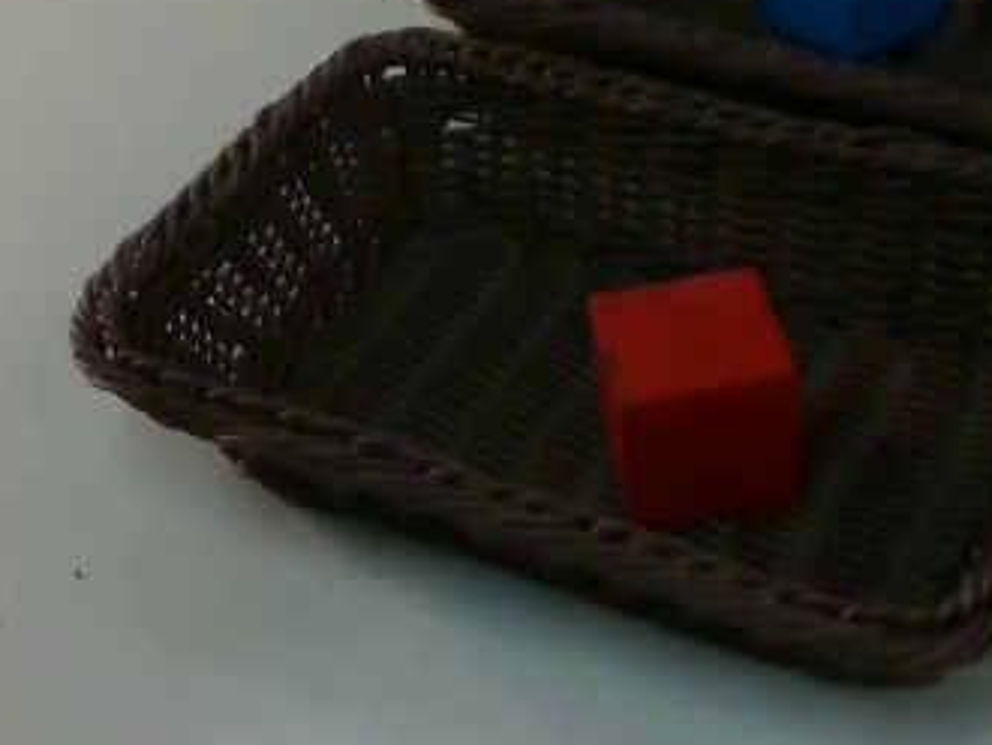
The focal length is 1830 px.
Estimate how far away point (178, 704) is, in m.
0.514
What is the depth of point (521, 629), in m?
0.524
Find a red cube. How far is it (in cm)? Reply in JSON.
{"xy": [692, 352], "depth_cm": 50.2}
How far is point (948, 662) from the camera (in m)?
0.443
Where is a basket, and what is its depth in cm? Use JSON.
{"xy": [353, 307], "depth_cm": 60.5}
